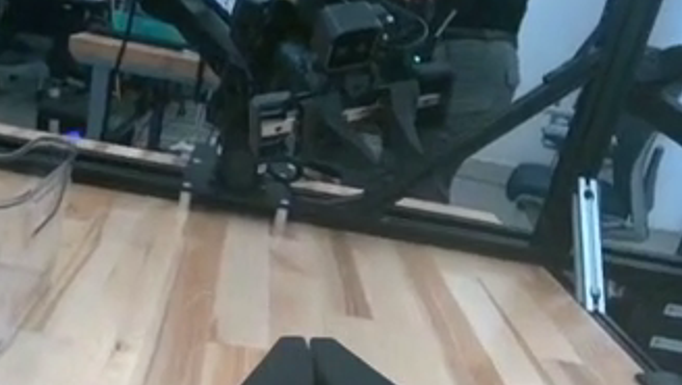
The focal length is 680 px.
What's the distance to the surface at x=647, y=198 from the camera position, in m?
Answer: In this image, the depth of the surface at x=647, y=198 is roughly 2.780 meters.
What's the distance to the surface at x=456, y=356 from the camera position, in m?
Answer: In this image, the depth of the surface at x=456, y=356 is roughly 0.531 meters.
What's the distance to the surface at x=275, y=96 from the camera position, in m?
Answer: In this image, the depth of the surface at x=275, y=96 is roughly 0.642 meters.
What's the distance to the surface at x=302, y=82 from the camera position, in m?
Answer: In this image, the depth of the surface at x=302, y=82 is roughly 0.619 meters.
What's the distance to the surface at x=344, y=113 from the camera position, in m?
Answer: In this image, the depth of the surface at x=344, y=113 is roughly 0.610 meters.
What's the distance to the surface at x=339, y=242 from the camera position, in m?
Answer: In this image, the depth of the surface at x=339, y=242 is roughly 0.719 meters.
